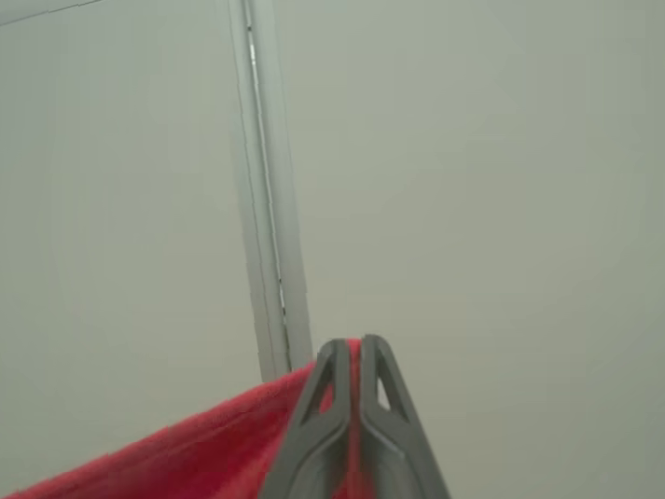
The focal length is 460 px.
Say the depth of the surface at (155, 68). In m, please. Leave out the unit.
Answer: 0.614
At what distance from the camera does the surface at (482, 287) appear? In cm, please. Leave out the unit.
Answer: 54.0
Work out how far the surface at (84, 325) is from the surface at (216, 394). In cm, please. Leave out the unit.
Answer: 20.1
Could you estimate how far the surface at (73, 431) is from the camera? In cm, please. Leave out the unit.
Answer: 60.2
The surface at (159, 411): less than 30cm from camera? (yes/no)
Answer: No.
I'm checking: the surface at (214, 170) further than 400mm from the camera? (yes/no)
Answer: Yes.
